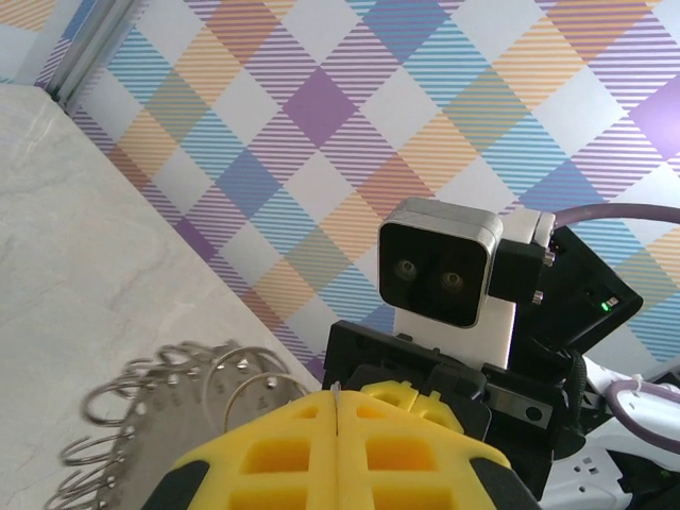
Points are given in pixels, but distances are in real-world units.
The straight-line distance between the point at 448,272 and the point at 652,368 is 712 mm.
The scene depth at the point at 55,87 is 698 mm.
The point at 29,190 lies at roughly 510 mm from the camera.
Depth-wise, of the point at 219,453 and the point at 448,272, the nearer is the point at 219,453.
The point at 663,463 appears at a camera distance of 355 mm.
From the viewpoint of this photo, the point at 652,368 is 663 mm away.
The scene depth at the point at 647,250 is 614 mm.
